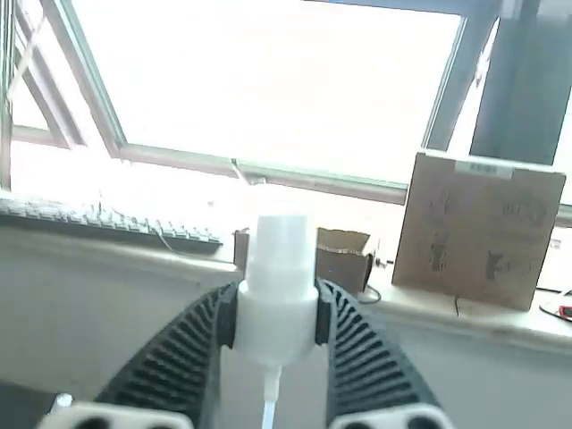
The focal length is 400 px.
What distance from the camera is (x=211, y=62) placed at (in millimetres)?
896

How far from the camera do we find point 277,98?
0.92 m

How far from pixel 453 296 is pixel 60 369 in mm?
624

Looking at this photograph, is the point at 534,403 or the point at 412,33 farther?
the point at 412,33

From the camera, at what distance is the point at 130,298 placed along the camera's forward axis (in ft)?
2.00

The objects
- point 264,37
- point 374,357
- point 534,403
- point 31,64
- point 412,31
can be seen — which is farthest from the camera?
point 31,64

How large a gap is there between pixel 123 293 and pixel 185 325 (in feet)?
1.86

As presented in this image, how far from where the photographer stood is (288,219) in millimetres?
111

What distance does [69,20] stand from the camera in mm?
878

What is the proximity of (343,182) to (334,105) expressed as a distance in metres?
0.21

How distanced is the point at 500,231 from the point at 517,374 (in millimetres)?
185

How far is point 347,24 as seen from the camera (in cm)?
75.8

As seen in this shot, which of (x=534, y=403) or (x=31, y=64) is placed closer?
(x=534, y=403)

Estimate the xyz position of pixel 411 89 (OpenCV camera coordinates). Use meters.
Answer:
(0.236, -0.257, 0.826)

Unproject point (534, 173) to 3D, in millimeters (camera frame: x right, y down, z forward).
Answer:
(304, -53, 516)

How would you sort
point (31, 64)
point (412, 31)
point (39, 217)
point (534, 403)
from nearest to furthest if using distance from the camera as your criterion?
point (534, 403), point (39, 217), point (412, 31), point (31, 64)

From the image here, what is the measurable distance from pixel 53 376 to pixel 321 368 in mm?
443

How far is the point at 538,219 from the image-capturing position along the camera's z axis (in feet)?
1.72

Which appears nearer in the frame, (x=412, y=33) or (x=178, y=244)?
(x=178, y=244)

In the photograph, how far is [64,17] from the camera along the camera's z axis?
34.05 inches

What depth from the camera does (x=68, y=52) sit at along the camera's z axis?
93.0 centimetres

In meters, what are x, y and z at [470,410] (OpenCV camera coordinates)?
(0.233, 0.261, 0.540)

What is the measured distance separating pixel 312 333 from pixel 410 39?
0.76 meters
